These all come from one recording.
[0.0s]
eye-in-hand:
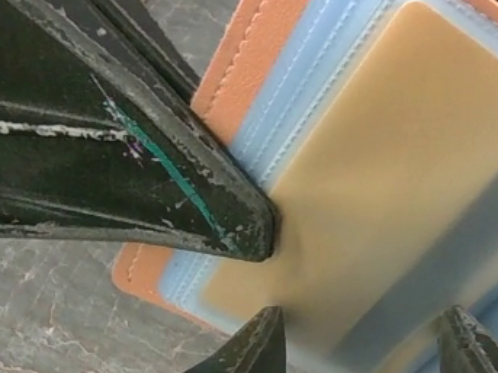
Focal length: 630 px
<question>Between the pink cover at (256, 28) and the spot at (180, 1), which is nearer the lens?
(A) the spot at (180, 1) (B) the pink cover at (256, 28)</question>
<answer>(B)</answer>
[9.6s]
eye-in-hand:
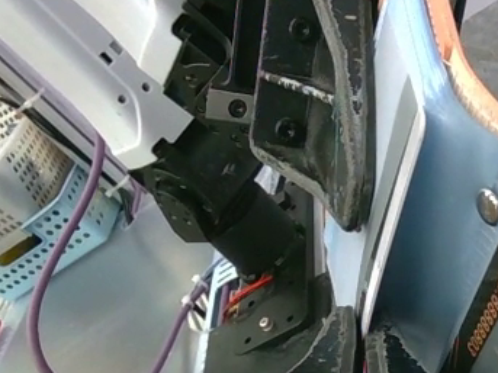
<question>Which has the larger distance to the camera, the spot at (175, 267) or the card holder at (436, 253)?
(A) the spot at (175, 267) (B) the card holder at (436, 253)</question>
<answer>(A)</answer>
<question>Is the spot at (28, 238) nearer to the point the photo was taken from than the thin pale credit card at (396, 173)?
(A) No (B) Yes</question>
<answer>(A)</answer>
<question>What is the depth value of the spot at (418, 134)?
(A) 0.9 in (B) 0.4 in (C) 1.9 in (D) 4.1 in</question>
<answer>(D)</answer>
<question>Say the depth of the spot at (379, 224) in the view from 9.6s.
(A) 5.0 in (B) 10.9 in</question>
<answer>(A)</answer>
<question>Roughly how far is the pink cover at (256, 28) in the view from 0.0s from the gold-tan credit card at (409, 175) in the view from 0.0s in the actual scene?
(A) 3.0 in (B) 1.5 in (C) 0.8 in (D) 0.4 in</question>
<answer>(B)</answer>
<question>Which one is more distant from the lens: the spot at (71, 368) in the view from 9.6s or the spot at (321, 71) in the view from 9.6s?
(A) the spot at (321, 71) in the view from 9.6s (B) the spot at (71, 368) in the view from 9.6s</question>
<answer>(B)</answer>
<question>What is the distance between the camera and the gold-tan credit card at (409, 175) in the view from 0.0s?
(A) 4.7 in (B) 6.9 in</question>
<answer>(A)</answer>
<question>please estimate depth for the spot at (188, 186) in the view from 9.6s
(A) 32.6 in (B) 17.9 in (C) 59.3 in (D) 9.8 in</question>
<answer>(B)</answer>
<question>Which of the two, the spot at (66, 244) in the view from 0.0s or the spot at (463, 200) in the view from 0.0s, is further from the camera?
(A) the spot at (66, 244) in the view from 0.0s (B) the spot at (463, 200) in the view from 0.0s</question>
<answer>(A)</answer>
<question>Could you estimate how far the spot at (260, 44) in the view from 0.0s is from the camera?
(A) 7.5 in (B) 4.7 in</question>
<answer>(B)</answer>
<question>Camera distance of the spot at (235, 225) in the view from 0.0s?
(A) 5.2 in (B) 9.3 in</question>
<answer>(A)</answer>
